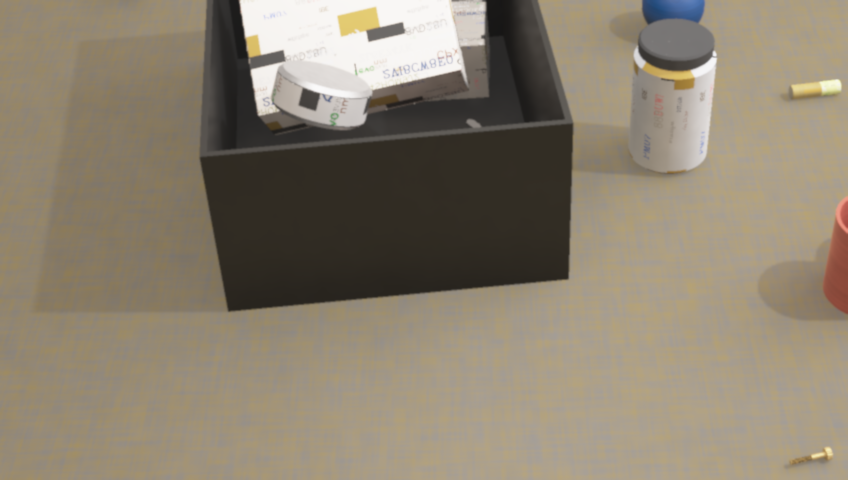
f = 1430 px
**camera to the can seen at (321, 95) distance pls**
approximately 4.0 feet

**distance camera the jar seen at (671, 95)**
approximately 4.3 feet

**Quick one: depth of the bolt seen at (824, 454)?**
approximately 3.6 feet

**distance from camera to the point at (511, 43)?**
approximately 4.9 feet

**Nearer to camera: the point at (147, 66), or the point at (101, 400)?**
the point at (101, 400)

